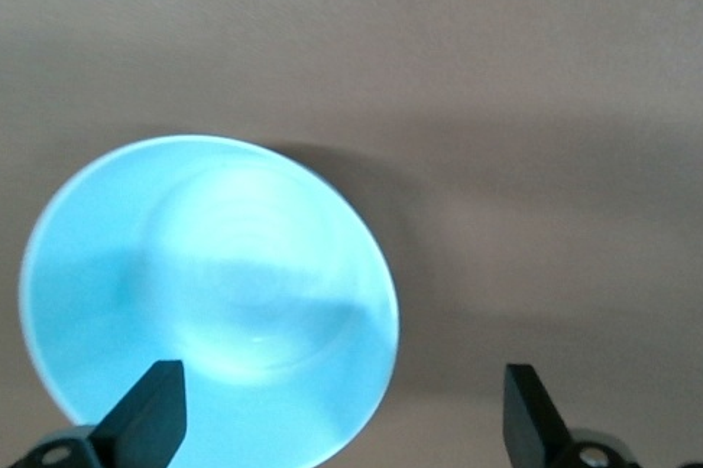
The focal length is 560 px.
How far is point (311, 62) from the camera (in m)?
0.199
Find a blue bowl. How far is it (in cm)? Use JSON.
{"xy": [204, 252], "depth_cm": 21.0}
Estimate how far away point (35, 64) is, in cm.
20.3
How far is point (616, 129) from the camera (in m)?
0.200
